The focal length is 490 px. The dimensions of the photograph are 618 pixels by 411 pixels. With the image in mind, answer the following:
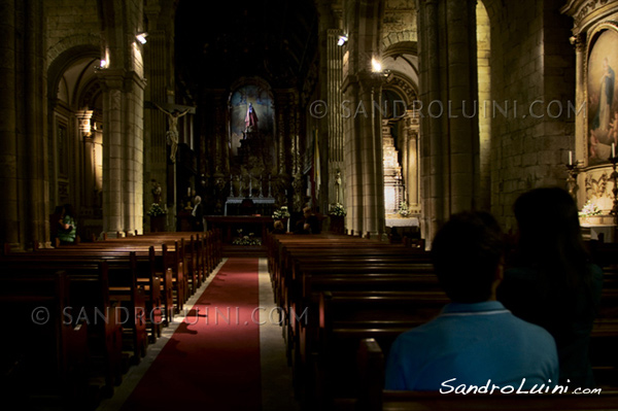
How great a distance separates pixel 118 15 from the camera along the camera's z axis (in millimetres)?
11820

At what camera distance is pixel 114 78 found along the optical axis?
1187 centimetres

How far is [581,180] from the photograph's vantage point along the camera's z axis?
30.7ft

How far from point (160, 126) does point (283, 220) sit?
5.82m

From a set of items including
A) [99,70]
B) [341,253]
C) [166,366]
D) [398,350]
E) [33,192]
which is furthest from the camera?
[99,70]

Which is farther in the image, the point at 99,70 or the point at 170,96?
the point at 170,96

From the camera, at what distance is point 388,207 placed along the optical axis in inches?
837

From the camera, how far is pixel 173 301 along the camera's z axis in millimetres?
7754

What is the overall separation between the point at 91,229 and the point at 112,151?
30.4ft

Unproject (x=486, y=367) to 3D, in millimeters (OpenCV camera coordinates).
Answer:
(500, 455, 1388)

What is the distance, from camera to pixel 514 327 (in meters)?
1.43

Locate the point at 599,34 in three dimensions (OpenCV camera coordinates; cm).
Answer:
(519, -305, 880)

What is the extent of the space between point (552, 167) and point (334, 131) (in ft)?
32.3

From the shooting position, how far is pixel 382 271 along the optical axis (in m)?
4.38

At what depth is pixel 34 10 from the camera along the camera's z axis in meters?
8.24

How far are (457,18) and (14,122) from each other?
24.2 feet

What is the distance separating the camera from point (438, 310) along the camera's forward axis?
2957 millimetres

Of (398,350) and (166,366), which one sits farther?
(166,366)

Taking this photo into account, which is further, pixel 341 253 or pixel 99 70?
pixel 99 70

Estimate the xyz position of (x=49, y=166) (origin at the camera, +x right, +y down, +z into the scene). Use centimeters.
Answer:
(-878, -133, 1670)

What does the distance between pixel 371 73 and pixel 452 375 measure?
39.5 feet

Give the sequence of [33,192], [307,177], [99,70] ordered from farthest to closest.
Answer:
[307,177] > [99,70] > [33,192]

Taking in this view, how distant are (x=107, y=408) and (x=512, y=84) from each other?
10.3 m
